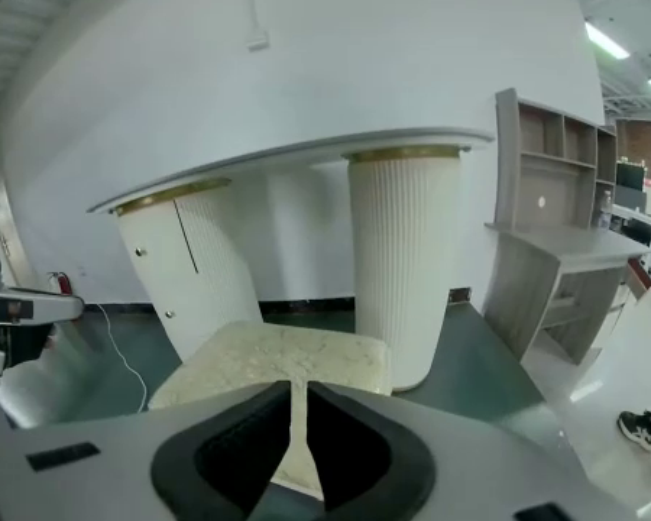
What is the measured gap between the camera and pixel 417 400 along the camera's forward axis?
63.4 centimetres

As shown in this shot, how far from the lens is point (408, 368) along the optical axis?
630mm

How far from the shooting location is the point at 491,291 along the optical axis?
3.459ft

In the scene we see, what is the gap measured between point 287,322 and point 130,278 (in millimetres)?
1120

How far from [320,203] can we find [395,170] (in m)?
0.539

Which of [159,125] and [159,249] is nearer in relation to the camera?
[159,249]

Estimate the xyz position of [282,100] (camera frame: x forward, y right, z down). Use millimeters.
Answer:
(770, -155, -652)

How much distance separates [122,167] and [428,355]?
1.667m

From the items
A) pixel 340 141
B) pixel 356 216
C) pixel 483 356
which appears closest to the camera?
pixel 340 141

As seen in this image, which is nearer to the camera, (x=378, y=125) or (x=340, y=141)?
(x=340, y=141)

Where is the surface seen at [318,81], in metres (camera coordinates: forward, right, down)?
(0.741, -0.006, -0.710)

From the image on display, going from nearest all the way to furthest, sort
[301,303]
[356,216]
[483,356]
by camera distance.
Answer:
1. [356,216]
2. [483,356]
3. [301,303]

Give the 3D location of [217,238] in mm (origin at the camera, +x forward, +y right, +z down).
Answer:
(596, -317, -69)

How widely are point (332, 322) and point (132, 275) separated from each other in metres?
1.320

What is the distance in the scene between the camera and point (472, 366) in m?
0.718

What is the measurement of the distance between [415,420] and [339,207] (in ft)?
3.000

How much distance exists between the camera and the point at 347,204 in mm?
930

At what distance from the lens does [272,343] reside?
1.166ft

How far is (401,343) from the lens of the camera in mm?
591

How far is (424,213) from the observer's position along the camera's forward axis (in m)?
0.443

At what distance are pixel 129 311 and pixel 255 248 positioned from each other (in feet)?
3.986

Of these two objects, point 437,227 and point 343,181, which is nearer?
point 437,227

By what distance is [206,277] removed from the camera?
591mm
